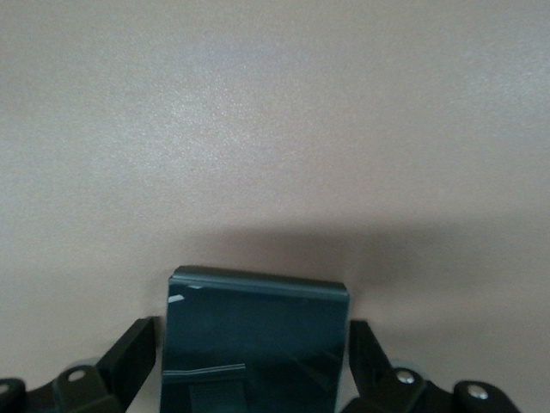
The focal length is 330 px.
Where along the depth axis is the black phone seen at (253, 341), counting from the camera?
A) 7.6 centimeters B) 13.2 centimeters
B
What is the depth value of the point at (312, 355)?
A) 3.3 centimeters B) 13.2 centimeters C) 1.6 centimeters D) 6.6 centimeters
B
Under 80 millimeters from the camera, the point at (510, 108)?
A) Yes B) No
B
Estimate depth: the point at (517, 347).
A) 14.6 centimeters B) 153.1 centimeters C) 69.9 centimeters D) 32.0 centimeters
A
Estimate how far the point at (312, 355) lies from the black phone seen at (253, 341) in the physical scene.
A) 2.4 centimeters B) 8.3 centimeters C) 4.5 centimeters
A
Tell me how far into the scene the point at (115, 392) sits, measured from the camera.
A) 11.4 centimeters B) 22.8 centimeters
A
